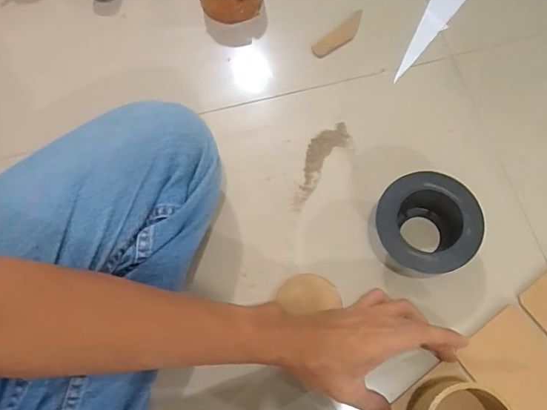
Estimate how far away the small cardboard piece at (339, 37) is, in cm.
57.2
